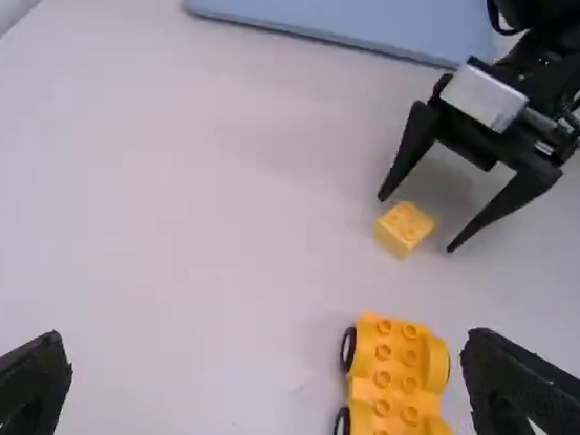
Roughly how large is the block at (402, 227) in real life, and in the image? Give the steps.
Real size ≈ 4.0 cm
Edge pixels: (384, 245), (420, 210)
Size in pixels = √((420 − 384)² + (245 − 210)²) = 50 px
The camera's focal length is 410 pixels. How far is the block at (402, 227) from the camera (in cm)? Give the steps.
Depth = focal length × real size ÷ size in pixels = 410 × 4.0 ÷ 50 = 32.8 cm
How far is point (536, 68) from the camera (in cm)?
27.7
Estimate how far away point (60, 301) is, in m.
0.277
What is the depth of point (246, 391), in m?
0.252
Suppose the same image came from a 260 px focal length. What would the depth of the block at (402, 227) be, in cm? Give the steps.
Depth = focal length × real size ÷ size in pixels = 260 × 4.0 ÷ 50 = 20.8 cm
